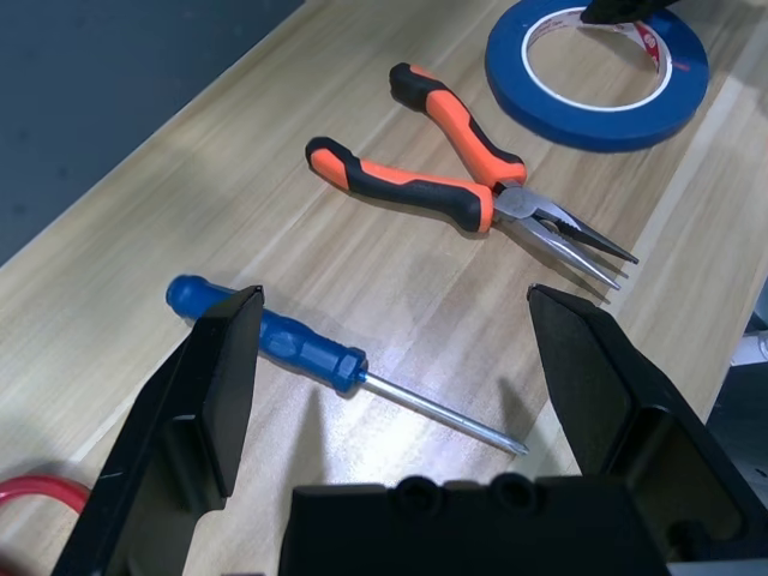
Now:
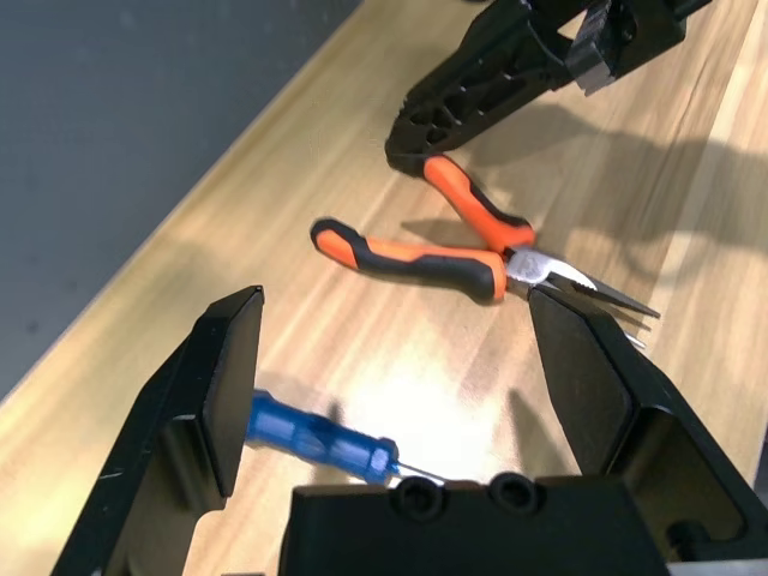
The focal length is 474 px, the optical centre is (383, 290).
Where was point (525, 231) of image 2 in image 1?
[517, 168]
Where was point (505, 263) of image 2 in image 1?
[495, 197]
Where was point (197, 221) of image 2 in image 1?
[193, 129]
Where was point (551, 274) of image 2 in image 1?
[538, 210]
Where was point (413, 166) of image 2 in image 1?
[416, 97]
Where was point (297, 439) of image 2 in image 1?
[270, 338]
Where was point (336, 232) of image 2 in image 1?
[331, 151]
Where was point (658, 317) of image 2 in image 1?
[638, 264]
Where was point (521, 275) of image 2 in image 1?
[508, 209]
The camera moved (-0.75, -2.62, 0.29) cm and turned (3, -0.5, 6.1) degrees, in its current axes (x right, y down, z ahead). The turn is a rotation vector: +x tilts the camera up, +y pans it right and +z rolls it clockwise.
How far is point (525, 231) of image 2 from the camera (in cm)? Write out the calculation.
In image 1: (517, 168)
Lens distortion: small
Without the rotation = (517, 168) rotated by (-3, 0.5, -6.1) degrees = (507, 180)
Disparity in y = 180 - 231 = -51 px
Pixels from centre = 180 - 290 = -110 px
Depth = (focal length × move down - pixels from centre × move ahead) / disparity = (474 × (-2.62) - (-110) × 0.29) / (-51) = (-1241.88 - (-31.9)) / (-51) = -1209.98 / (-51) = 23.7 cm
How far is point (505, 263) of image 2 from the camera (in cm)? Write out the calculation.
In image 1: (495, 197)
Lens distortion: small
Without the rotation = (495, 197) rotated by (-3, 0.5, -6.1) degrees = (489, 211)
Disparity in y = 211 - 263 = -52 px
Pixels from centre = 211 - 290 = -79 px
Depth = (focal length × move down - pixels from centre × move ahead) / disparity = (474 × (-2.62) - (-79) × 0.29) / (-52) = (-1241.88 - (-22.91)) / (-52) = -1218.97 / (-52) = 23.4 cm
